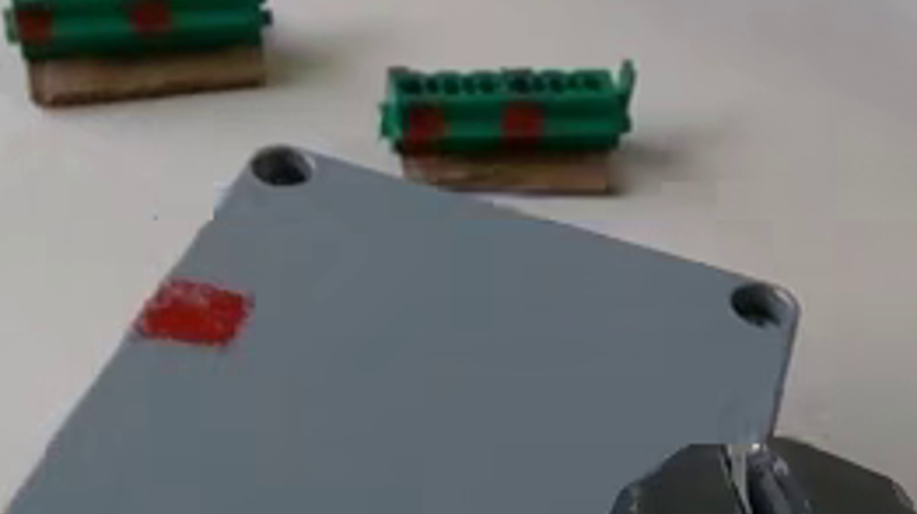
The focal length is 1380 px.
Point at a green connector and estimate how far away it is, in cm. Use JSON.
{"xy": [491, 110], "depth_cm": 25.6}
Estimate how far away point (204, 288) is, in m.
0.16
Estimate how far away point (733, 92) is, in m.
0.29
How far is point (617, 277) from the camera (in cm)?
16.8
